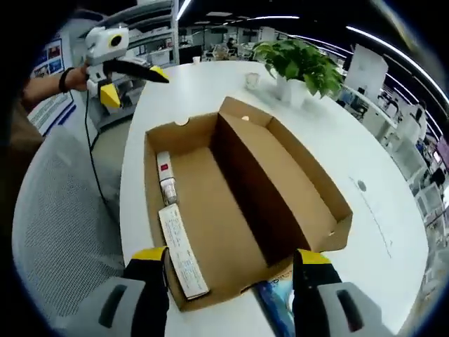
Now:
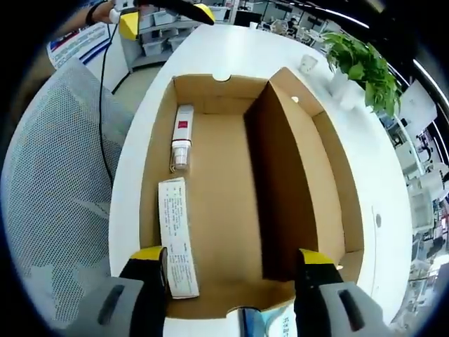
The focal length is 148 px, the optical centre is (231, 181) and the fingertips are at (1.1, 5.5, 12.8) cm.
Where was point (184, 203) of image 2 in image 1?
[180, 221]
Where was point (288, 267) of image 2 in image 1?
[284, 247]
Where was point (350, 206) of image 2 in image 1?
[325, 187]
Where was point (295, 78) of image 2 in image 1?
[238, 102]
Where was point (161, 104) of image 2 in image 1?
[144, 156]
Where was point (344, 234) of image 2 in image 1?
[328, 208]
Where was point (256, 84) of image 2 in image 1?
[210, 118]
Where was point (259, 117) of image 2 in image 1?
[221, 143]
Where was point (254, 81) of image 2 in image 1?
[207, 116]
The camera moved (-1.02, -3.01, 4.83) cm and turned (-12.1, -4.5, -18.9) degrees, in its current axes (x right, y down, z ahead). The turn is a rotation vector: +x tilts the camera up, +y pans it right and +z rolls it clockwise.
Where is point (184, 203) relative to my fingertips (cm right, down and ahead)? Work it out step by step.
Match in image 1: (180, 221)
Lens distortion: small
With the camera's turn undone = (180, 221) rotated by (12.1, 4.5, 18.9) degrees = (189, 173)
Shift in y = 173 - 203 = -30 px
Pixels from centre = 173 - 181 = -8 px
Depth = (focal length · move down - pixels from centre · move ahead) / shift = (148 · (-3.01) - (-8) · 4.83) / (-30) = (-445.48 - (-38.64)) / (-30) = -406.84 / (-30) = 13.6 cm
Right of the camera ≈ -4.5 cm
Down from the camera ≈ 2.2 cm
Offset = (right, down, depth) - fingertips = (-4.5, 2.2, 13.6) - (1.1, 5.5, 12.8) = (-5.6, -3.3, 0.8) cm
Is that point where the fingertips would close? no
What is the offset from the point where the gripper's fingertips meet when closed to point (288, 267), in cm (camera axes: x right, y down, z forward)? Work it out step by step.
Match in image 1: (284, 247)
Lens distortion: too large to triangulate
Estimated depth ≈ 14.9 cm
Right of the camera ≈ 7.0 cm
Down from the camera ≈ 10.5 cm
Offset = (right, down, depth) - fingertips = (7.0, 10.5, 14.9) - (1.1, 5.5, 12.8) = (5.9, 5.0, 2.1) cm
Is that point where the fingertips would close? no
